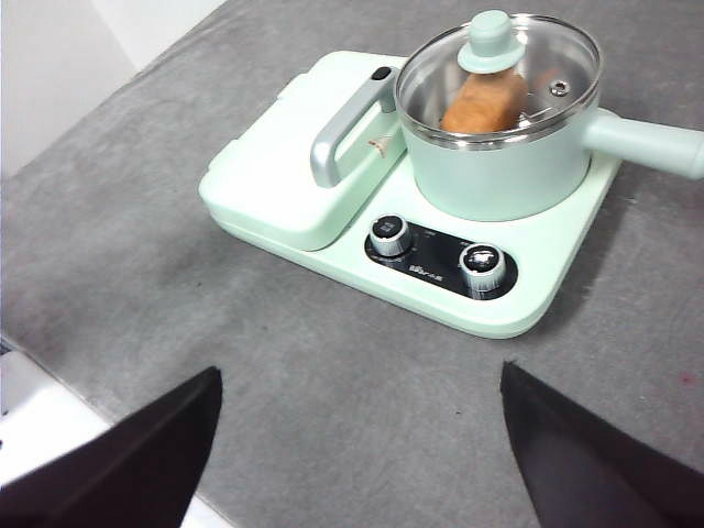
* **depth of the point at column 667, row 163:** 34 cm.
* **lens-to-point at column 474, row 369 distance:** 40 cm.
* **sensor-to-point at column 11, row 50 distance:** 126 cm.
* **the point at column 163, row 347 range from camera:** 50 cm.
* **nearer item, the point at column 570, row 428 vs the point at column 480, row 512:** The point at column 570, row 428.
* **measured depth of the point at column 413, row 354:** 42 cm.
